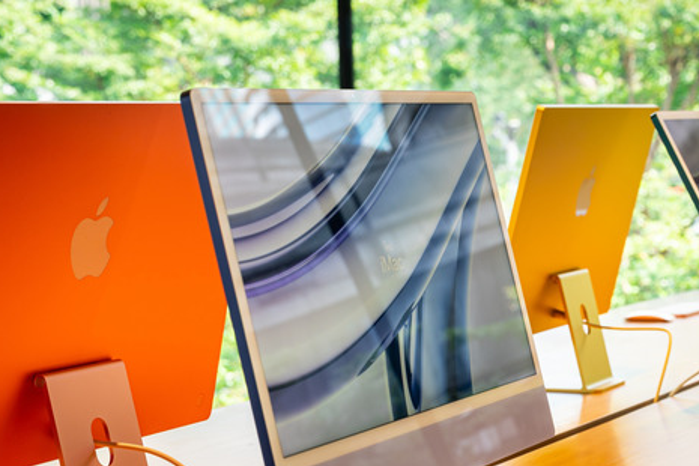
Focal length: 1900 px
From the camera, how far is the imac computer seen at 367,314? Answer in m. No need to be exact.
It's about 1.64 m away.

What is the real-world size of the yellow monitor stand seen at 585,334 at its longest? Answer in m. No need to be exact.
Roughly 0.17 m.

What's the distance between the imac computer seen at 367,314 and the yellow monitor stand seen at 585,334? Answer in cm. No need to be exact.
Somewhere around 101 cm.

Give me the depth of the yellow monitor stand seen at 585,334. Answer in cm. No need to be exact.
It's roughly 262 cm from the lens.

